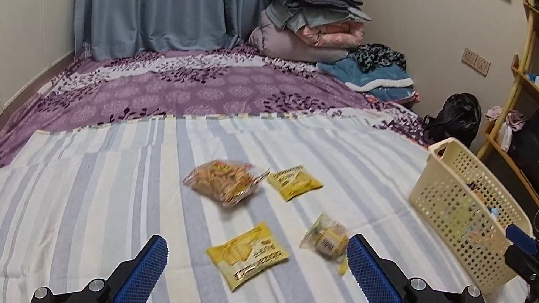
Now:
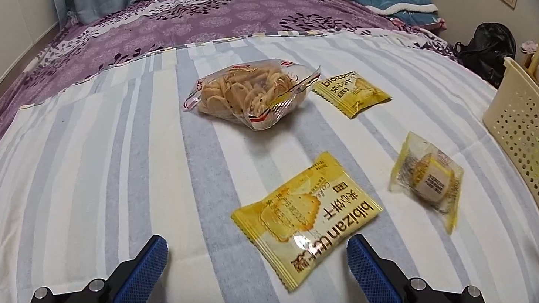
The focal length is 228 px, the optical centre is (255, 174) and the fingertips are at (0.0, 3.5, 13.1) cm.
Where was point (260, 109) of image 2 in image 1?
[228, 195]
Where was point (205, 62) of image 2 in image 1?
[198, 144]
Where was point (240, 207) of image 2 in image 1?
[211, 247]
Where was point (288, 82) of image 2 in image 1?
[246, 180]
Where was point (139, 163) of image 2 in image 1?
[153, 215]
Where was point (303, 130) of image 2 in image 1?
[253, 207]
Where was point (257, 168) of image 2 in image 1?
[223, 227]
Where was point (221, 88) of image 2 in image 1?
[208, 177]
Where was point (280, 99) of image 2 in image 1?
[240, 190]
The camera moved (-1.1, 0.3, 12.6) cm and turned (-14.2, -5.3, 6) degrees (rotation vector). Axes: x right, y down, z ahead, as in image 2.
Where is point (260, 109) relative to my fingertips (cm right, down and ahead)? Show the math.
Match in image 1: (228, 195)
Lens distortion: too large to triangulate
Depth by eye ≈ 14.6 cm
Right of the camera = (x - centre x) * depth / focal length = (260 - 255) * 14.6 / 228 = 0.3 cm
Down from the camera = (y - centre y) * depth / focal length = (109 - 174) * 14.6 / 228 = -4.2 cm
Offset = (right, down, depth) - fingertips = (0.3, -4.2, 14.6) - (0.0, 3.5, 13.1) = (0.3, -7.7, 1.5) cm
Would closing now pinch that exact spot? no
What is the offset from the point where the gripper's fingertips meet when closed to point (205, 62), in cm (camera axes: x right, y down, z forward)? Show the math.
Match in image 1: (198, 144)
Lens distortion: too large to triangulate
Depth by eye ≈ 27.7 cm
Right of the camera ≈ -6.7 cm
Down from the camera ≈ -15.1 cm
Offset = (right, down, depth) - fingertips = (-6.7, -15.1, 27.7) - (0.0, 3.5, 13.1) = (-6.7, -18.6, 14.6) cm
Would closing now pinch that exact spot? no
